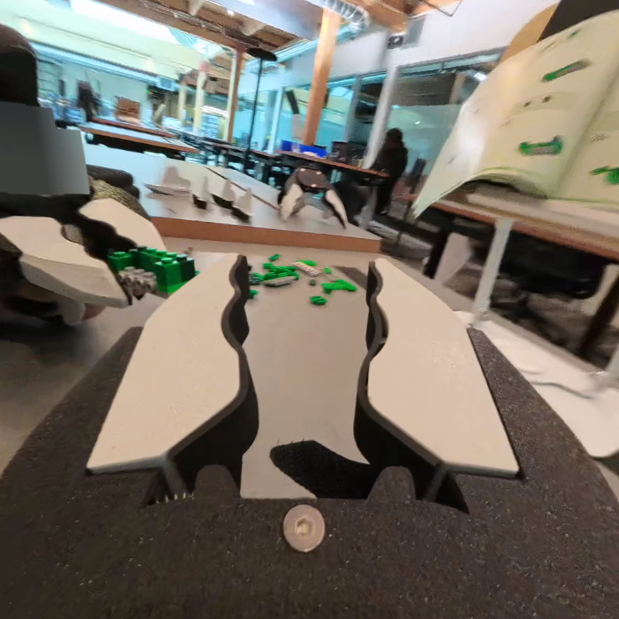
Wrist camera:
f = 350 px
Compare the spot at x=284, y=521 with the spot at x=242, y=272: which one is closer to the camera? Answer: spot at x=284, y=521
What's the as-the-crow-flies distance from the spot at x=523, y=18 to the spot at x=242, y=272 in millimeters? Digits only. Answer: 5250
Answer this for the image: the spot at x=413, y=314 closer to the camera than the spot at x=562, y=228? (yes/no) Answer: Yes.
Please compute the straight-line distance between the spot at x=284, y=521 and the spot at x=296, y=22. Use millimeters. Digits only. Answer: 6074
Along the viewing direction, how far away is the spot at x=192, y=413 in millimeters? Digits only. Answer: 71
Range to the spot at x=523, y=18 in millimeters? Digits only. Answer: 3598
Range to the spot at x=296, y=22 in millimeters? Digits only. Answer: 4591
